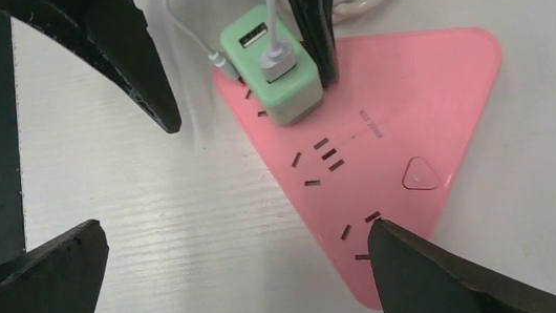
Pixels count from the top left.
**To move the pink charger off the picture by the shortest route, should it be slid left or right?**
Right.

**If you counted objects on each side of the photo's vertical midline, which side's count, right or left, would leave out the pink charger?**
Left.

